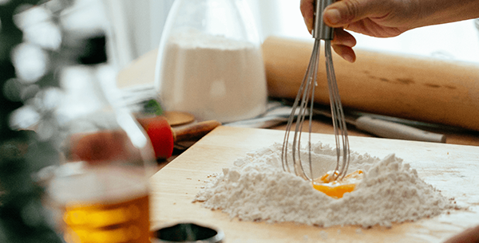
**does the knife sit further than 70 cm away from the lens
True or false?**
true

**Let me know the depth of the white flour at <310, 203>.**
61.5 cm

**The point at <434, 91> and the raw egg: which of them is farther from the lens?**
the point at <434, 91>

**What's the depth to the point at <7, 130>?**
40.1 cm

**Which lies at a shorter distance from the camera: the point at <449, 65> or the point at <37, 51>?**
the point at <37, 51>

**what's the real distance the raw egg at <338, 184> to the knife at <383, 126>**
28.3 cm

